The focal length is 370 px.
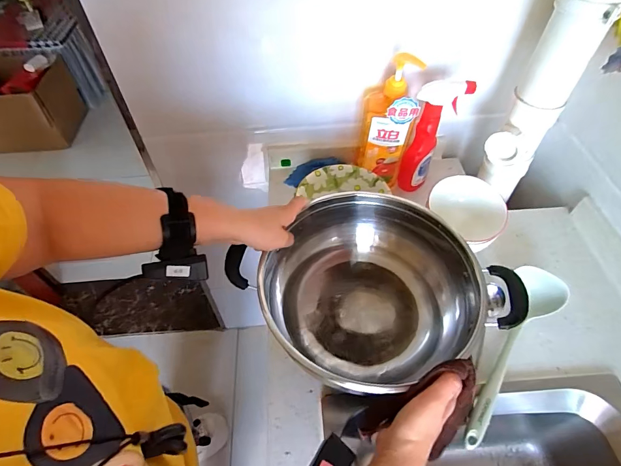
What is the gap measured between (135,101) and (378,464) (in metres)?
0.687

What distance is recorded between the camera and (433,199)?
67.0 cm

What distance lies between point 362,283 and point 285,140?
14.84 inches

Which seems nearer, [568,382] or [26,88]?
[568,382]

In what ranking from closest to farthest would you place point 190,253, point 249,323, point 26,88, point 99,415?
1. point 99,415
2. point 190,253
3. point 249,323
4. point 26,88

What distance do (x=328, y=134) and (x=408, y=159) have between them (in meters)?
0.174

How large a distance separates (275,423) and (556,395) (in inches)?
15.49

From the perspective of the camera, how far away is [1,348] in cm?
21.5

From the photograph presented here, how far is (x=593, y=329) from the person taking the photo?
1.946 ft

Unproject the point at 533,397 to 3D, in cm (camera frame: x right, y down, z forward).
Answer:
(31.5, 23.2, 52.6)

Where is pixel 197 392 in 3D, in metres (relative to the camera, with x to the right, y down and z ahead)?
(-0.443, 0.624, 1.454)

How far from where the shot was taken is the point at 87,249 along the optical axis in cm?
36.7

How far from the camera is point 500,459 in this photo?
622 mm

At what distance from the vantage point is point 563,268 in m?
0.654

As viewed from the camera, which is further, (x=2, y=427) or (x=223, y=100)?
(x=223, y=100)

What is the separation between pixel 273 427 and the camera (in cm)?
50.3

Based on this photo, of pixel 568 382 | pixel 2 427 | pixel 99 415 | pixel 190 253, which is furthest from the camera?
pixel 568 382

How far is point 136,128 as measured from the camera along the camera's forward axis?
729 millimetres

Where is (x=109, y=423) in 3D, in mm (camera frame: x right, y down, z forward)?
(-134, 127, 247)

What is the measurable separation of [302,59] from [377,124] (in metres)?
0.184

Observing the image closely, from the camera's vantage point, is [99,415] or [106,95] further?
[106,95]

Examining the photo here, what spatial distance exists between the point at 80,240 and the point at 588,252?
0.771 m

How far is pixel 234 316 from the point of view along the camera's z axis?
1423 mm
